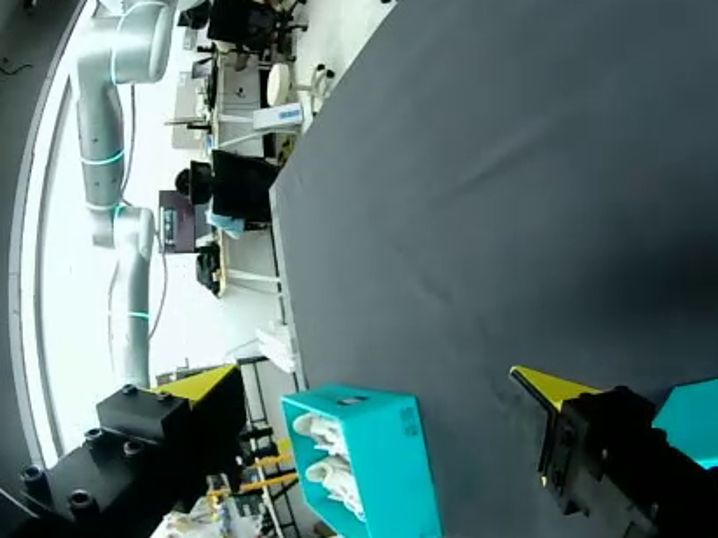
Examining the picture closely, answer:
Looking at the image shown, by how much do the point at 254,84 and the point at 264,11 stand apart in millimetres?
799

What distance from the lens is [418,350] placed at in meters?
0.573

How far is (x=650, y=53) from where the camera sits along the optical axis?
0.690 ft

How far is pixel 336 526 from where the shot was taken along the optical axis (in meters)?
0.650

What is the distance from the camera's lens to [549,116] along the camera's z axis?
32.8 centimetres

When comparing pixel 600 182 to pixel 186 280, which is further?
pixel 186 280

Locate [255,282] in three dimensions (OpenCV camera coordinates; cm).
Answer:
(-96.6, 13.3, 337.5)

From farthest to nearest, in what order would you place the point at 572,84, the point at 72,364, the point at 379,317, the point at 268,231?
the point at 268,231 > the point at 72,364 > the point at 379,317 > the point at 572,84

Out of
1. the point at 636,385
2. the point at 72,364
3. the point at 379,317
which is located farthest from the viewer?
the point at 72,364

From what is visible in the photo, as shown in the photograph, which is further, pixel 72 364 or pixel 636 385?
pixel 72 364

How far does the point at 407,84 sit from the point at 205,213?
3.039 metres

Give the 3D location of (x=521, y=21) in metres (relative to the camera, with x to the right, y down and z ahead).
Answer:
(0.189, -0.285, 0.329)

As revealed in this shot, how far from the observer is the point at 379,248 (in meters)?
0.650

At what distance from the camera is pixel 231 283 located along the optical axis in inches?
126.80

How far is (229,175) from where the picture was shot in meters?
2.222

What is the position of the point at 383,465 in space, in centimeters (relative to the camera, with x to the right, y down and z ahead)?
(3.5, 31.4, 52.9)

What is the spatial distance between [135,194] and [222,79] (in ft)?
4.478

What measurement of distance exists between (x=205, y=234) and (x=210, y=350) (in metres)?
1.034

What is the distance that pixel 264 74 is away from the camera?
11.403 ft

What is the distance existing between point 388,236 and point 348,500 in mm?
540

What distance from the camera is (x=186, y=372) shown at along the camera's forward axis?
254.4cm

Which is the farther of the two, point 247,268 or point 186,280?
point 247,268

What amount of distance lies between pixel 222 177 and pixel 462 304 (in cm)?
206.5
